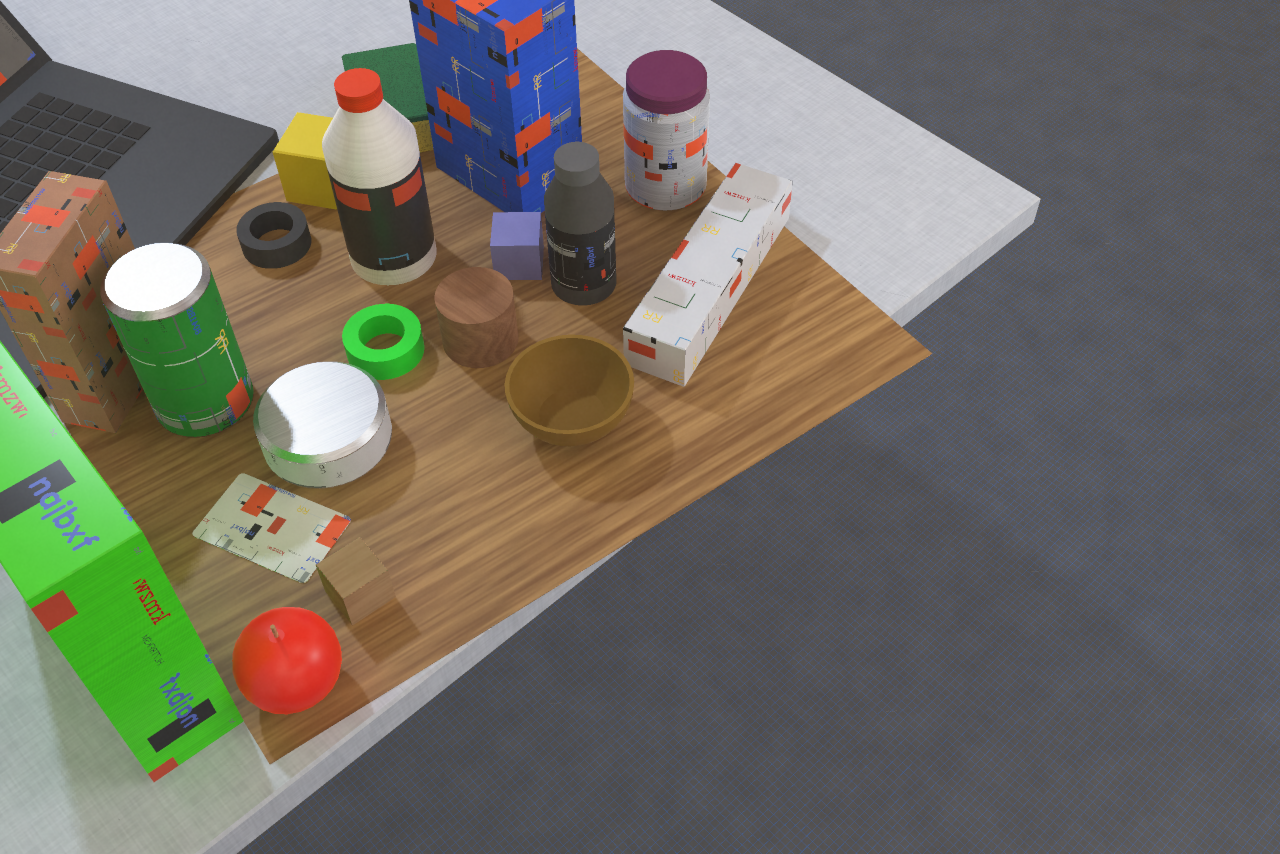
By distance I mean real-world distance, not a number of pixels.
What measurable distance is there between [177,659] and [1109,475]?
54.65 inches

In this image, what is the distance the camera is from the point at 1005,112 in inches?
88.48

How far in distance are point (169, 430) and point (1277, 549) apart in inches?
54.83

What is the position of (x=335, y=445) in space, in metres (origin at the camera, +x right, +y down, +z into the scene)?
(-0.192, 0.012, 0.853)

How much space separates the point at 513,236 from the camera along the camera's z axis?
0.969m

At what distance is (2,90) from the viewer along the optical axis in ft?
3.626

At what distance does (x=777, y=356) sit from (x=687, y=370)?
0.226 feet

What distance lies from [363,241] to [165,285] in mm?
170

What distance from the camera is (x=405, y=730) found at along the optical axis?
1571 mm

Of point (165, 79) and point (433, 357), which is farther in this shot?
point (165, 79)

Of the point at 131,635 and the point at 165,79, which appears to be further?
the point at 165,79

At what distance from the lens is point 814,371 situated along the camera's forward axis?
36.75 inches

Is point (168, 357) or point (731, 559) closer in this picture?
point (168, 357)

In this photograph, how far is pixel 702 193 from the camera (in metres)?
1.035

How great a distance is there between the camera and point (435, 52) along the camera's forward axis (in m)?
0.964

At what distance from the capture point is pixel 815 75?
113.5cm

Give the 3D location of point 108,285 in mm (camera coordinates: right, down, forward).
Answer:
(-322, -86, 821)
